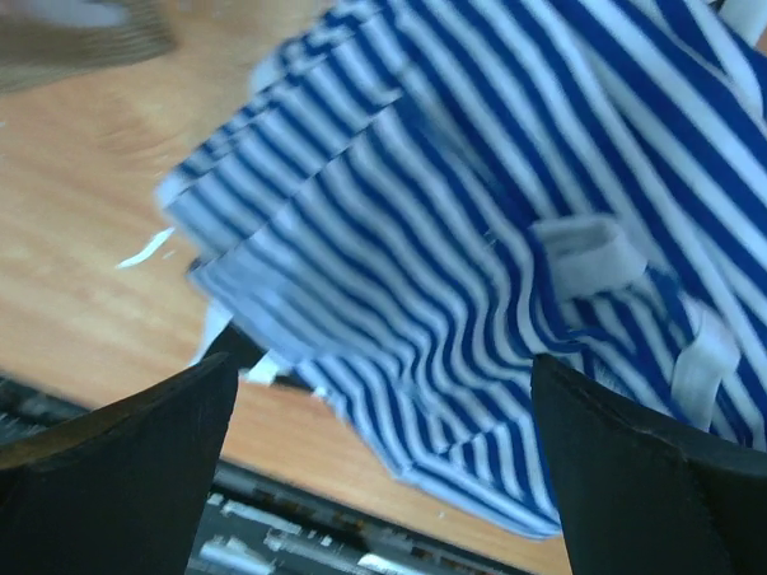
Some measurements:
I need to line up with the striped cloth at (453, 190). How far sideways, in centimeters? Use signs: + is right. +2.0
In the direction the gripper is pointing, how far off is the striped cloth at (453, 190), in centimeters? 2.6
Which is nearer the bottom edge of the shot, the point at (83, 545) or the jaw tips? the point at (83, 545)
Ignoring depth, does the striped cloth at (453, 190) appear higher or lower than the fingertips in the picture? higher
